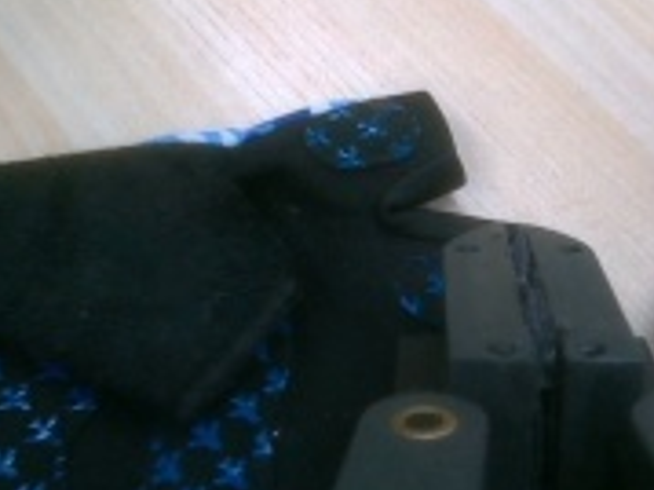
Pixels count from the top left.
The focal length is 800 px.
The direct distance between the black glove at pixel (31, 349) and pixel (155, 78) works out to 61mm.
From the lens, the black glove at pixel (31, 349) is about 120mm away.
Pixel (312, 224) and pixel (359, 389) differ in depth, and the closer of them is pixel (359, 389).
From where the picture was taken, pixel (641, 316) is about 126mm away.
